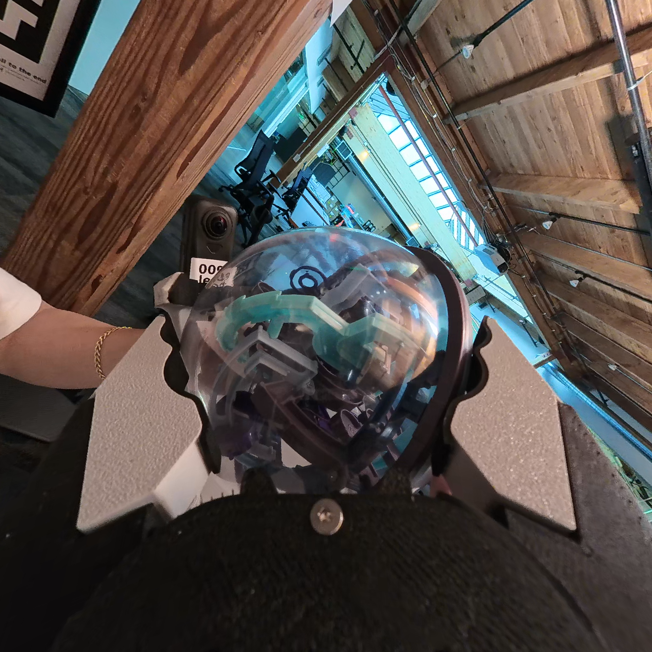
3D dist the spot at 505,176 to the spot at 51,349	578 centimetres
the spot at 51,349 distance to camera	31 centimetres
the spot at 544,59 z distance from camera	262 centimetres
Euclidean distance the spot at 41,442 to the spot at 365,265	59 centimetres
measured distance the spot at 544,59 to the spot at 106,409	422 centimetres
